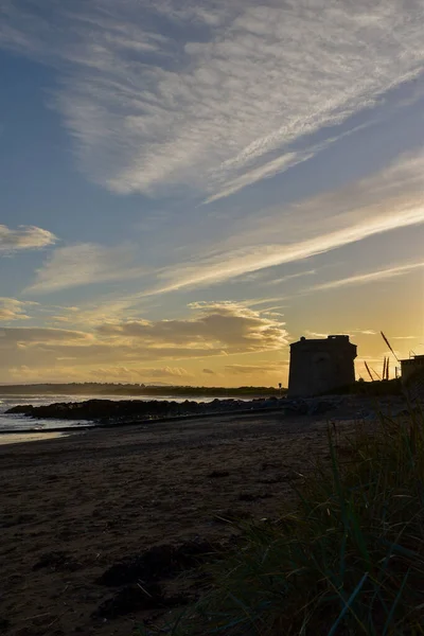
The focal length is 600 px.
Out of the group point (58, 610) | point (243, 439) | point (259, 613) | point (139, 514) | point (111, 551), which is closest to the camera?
point (259, 613)

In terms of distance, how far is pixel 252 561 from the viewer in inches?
128

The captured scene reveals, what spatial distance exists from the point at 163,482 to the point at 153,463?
2545mm

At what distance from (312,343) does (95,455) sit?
22.9 meters

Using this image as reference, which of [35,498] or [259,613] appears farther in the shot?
[35,498]

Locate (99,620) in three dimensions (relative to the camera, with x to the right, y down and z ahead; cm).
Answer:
(-70, 187, 374)

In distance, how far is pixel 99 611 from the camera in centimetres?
387

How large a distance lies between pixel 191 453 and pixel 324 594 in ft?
29.8

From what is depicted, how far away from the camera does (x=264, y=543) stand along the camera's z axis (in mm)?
3609

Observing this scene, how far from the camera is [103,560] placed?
4.87m

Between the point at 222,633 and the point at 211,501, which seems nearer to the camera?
the point at 222,633

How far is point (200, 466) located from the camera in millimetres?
9320

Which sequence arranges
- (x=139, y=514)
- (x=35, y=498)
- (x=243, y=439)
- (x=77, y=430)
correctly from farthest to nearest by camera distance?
(x=77, y=430), (x=243, y=439), (x=35, y=498), (x=139, y=514)

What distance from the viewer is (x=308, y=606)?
278cm

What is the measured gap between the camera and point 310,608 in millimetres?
2770

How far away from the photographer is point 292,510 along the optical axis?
4.14 m

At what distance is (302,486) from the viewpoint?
4133 mm

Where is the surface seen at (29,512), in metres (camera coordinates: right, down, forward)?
(-2.15, 2.28, 7.08)

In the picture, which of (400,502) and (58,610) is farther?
(58,610)

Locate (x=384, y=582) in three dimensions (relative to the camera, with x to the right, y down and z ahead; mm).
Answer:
(777, 1194, 2723)

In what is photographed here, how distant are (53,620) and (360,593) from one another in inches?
82.9

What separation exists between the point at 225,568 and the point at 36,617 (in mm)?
1281

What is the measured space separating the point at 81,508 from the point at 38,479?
3.28 m
